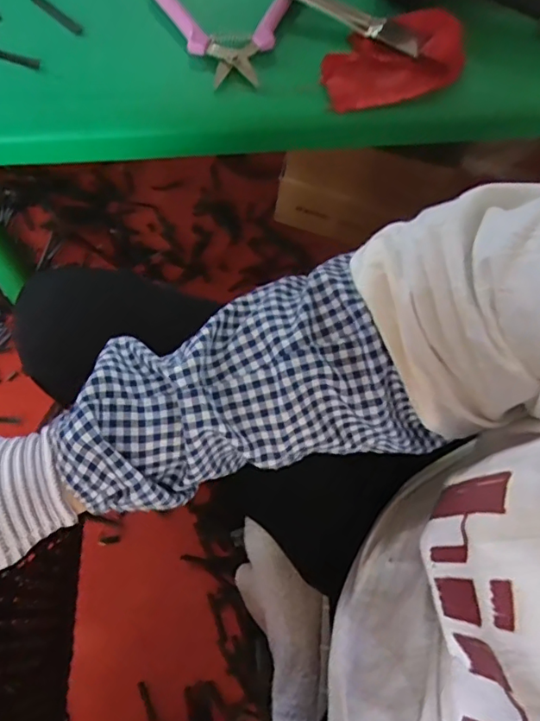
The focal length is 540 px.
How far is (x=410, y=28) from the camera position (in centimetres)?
49.6

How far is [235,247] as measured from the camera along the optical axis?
93.4 cm

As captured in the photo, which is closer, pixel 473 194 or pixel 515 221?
pixel 515 221

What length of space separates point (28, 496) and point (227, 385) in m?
0.118

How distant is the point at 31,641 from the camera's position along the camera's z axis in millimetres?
491

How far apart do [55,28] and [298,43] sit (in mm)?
222

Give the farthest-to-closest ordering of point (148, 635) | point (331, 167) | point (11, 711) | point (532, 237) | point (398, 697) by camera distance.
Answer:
1. point (331, 167)
2. point (148, 635)
3. point (11, 711)
4. point (398, 697)
5. point (532, 237)

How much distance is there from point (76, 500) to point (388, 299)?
189 millimetres

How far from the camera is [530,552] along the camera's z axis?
0.743 feet

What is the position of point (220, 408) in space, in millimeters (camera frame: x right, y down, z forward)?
(-27, 26, 288)

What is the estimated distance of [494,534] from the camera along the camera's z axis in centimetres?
24.0

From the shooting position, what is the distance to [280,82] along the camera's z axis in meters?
0.473

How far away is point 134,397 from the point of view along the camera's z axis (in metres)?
0.286

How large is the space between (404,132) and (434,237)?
273 millimetres

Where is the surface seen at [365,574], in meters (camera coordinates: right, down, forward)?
(0.061, 0.139, 0.364)

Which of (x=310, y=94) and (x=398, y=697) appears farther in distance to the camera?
(x=310, y=94)

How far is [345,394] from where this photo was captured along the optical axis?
0.288 meters

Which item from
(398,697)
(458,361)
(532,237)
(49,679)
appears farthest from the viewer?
(49,679)

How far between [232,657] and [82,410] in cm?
60.7

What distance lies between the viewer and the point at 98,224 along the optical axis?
0.926 m

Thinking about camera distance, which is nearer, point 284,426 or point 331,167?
point 284,426

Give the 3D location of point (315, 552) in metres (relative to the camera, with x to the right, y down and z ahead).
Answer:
(0.037, 0.162, 0.469)

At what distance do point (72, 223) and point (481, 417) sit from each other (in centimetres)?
82.8
